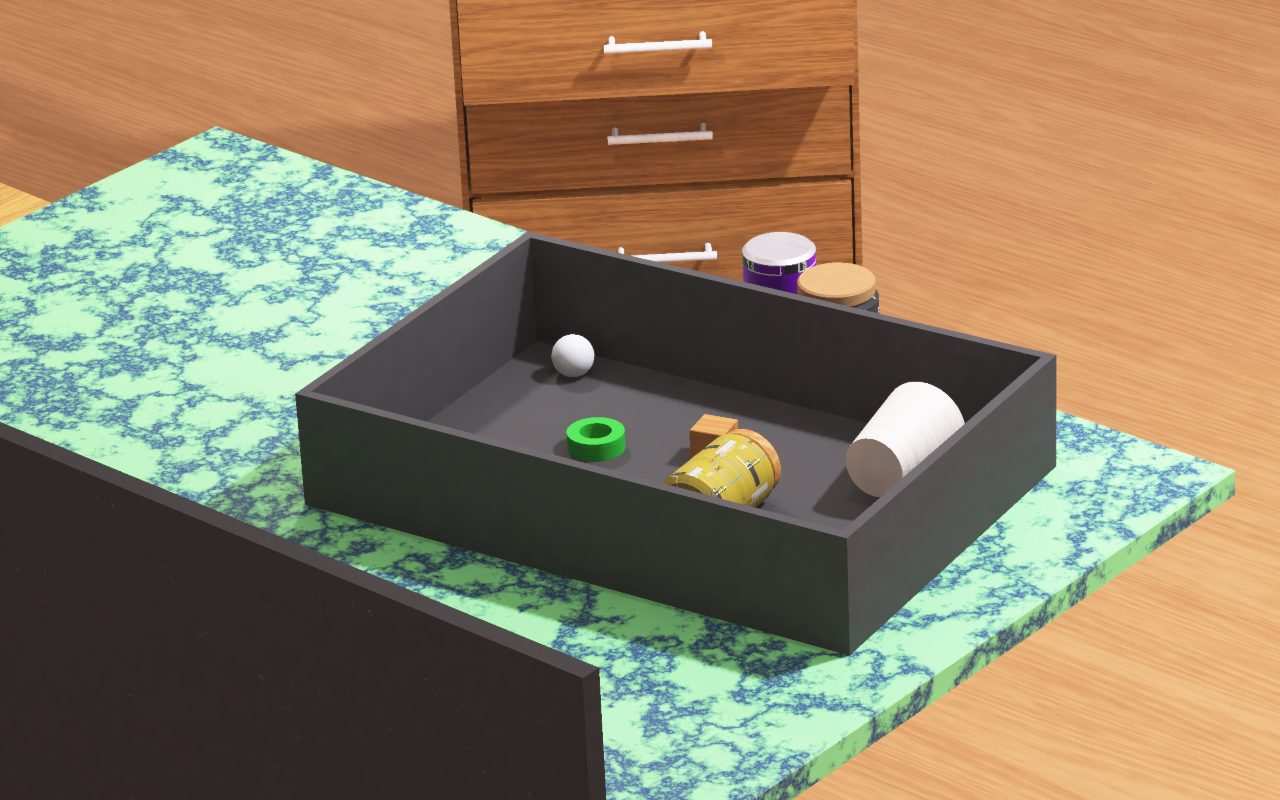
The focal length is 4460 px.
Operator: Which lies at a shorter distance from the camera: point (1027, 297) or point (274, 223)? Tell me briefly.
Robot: Point (274, 223) is in front.
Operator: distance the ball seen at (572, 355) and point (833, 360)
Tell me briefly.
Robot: It's about 0.9 ft.
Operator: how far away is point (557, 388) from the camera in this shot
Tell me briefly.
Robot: Its depth is about 14.6 ft.
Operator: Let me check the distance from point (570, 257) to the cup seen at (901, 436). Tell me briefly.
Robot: approx 1.5 ft
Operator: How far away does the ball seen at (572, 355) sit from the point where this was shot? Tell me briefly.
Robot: Close to 14.6 ft.
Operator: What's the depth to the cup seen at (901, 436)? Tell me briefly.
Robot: 13.7 ft.
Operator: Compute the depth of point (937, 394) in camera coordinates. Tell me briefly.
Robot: Estimated at 13.9 ft.
